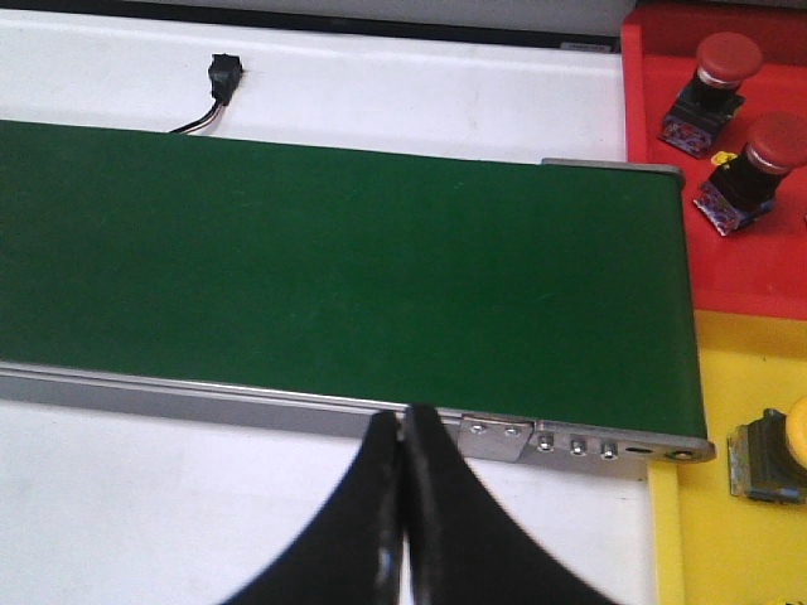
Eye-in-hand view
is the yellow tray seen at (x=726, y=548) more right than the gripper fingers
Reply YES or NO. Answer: YES.
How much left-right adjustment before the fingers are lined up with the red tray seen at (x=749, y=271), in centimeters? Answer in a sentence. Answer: Lining my fingers up with the red tray seen at (x=749, y=271) takes a sideways move of 21.5 cm right.
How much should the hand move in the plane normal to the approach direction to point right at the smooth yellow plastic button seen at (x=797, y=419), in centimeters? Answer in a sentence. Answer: In the tool frame, pointing the fingers straight at the smooth yellow plastic button seen at (x=797, y=419) calls for a shift of 17.1 cm right and 8.0 cm down.
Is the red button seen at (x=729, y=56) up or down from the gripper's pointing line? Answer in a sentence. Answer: In the gripper's frame, pointing straight at the red button seen at (x=729, y=56) requires the gripper to move up.
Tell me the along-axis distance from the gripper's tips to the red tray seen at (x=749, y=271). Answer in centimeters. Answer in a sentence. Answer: To be level with the red tray seen at (x=749, y=271), the gripper must still advance 27.7 cm.
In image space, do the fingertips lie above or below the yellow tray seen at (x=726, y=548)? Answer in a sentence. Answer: In the 2D image, the fingertips are above the yellow tray seen at (x=726, y=548).
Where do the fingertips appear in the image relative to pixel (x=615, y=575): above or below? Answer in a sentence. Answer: The fingertips appear above pixel (x=615, y=575) in the image.
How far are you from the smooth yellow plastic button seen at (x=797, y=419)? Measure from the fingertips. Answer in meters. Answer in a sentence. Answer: Measured at the fingertips, my distance to the smooth yellow plastic button seen at (x=797, y=419) is 0.236 m.
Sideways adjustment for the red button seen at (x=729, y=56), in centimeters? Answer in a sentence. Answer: Measured left/right from the fingertips, the red button seen at (x=729, y=56) sits 19.4 cm right.
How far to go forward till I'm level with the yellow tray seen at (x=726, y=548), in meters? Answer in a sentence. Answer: The fingertips would draw even with the yellow tray seen at (x=726, y=548) after a forward move of 0.156 m.
